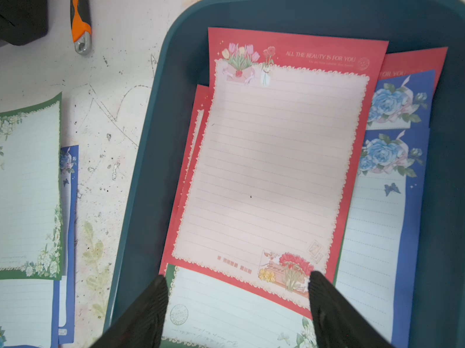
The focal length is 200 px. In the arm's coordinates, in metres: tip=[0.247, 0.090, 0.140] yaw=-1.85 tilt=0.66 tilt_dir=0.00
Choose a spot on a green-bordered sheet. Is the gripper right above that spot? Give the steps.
Green-bordered sheet: pixel (19, 247)
Going straight down, the gripper lands at: (260, 243)
Gap right in the picture: about -0.355 m
Gap up in the picture: about -0.021 m
Picture right, in the arm's axes = (cos(yaw), sin(yaw)) = (cos(-1.85), sin(-1.85)) = (-0.276, -0.961)
Picture up, in the arm's axes = (-sin(yaw), cos(yaw)) = (0.961, -0.276)
Move = gap right * picture right + gap up * picture up = -0.355 * (-0.276, -0.961) + (-0.021) * (0.961, -0.276) = (0.078, 0.347) m
New position = tip + move = (0.247, 0.090) + (0.078, 0.347) = (0.325, 0.437) m
Distance to move = sqrt(0.078^2 + 0.347^2) = 0.356 m
Lined up (within 0.02 m)? 0.356 >= 0.02, so no
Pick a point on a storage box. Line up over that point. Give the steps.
Storage box: pixel (427, 23)
Going straight down, the gripper lands at: (260, 243)
Gap right in the picture: about 0.135 m
Gap up in the picture: about 0.164 m
Picture right, in the arm's axes = (cos(yaw), sin(yaw)) = (cos(-1.85), sin(-1.85)) = (-0.276, -0.961)
Picture up, in the arm's axes = (-sin(yaw), cos(yaw)) = (0.961, -0.276)
Move = gap right * picture right + gap up * picture up = 0.135 * (-0.276, -0.961) + 0.164 * (0.961, -0.276) = (0.120, -0.175) m
New position = tip + move = (0.247, 0.090) + (0.120, -0.175) = (0.367, -0.085) m
Distance to move = sqrt(0.120^2 + (-0.175)^2) = 0.212 m
Lined up before moving (within 0.02 m)? 0.212 >= 0.02, so no
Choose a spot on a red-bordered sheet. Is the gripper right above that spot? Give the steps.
Red-bordered sheet: pixel (292, 65)
Going straight down, the gripper lands at: (260, 243)
Gap right in the picture: about 0.038 m
Gap up in the picture: about 0.170 m
Picture right, in the arm's axes = (cos(yaw), sin(yaw)) = (cos(-1.85), sin(-1.85)) = (-0.276, -0.961)
Picture up, in the arm's axes = (-sin(yaw), cos(yaw)) = (0.961, -0.276)
Move = gap right * picture right + gap up * picture up = 0.038 * (-0.276, -0.961) + 0.170 * (0.961, -0.276) = (0.153, -0.083) m
New position = tip + move = (0.247, 0.090) + (0.153, -0.083) = (0.400, 0.007) m
Distance to move = sqrt(0.153^2 + (-0.083)^2) = 0.174 m
Lined up (within 0.02 m)? 0.174 >= 0.02, so no
